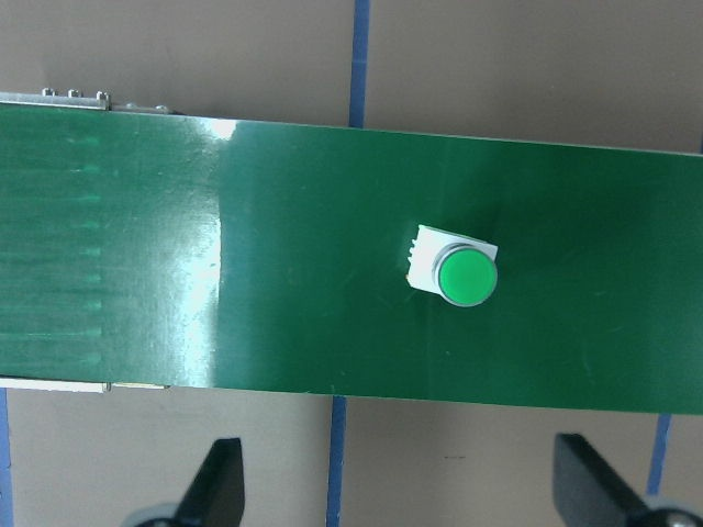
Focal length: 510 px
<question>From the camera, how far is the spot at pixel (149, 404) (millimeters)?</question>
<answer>364 mm</answer>
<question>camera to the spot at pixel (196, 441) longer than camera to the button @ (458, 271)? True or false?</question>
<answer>True</answer>
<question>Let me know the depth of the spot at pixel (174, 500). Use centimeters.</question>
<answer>37.5 cm</answer>
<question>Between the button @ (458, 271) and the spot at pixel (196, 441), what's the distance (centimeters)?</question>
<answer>24.4 cm</answer>
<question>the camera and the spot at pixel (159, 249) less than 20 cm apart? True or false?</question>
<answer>False</answer>
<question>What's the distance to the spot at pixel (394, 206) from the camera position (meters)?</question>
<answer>0.279 m</answer>
